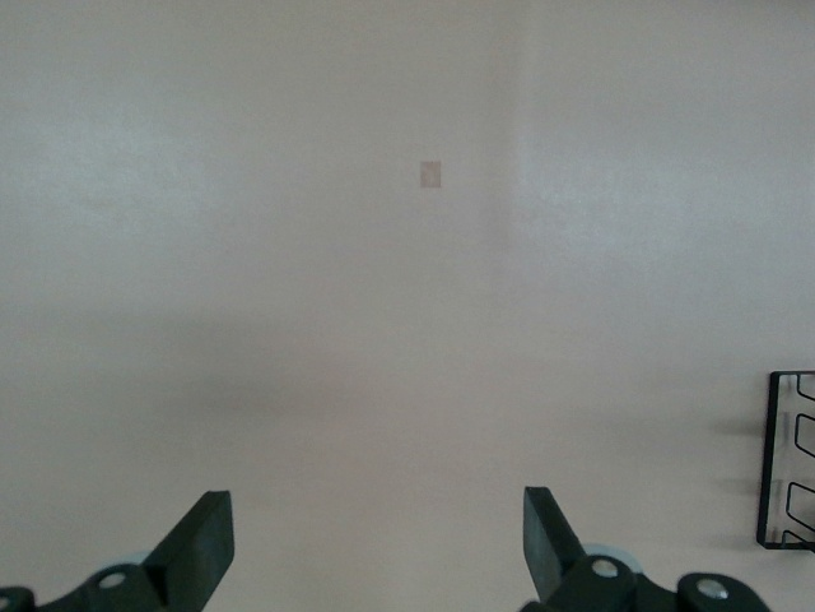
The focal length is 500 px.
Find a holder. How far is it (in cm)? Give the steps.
Position in the image: (790, 460)
Edges: (785, 371), (785, 548)
Span in pixels = 548 − 371 = 177 px
Physical span ≈ 22.6 cm
Distance from the camera = focal length × physical span ÷ span in pixels = 500 × 22.6 ÷ 177 = 63.8 cm
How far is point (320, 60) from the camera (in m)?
0.549
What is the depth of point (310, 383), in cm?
59.3
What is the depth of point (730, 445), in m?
0.608
